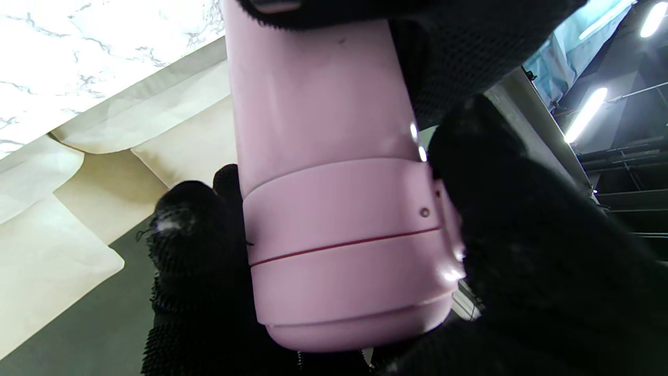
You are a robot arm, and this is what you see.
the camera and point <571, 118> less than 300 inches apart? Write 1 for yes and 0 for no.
1
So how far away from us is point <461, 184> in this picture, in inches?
2.9
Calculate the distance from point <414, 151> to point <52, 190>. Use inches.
21.3
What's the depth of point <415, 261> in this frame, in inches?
2.9
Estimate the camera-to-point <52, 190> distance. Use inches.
16.3
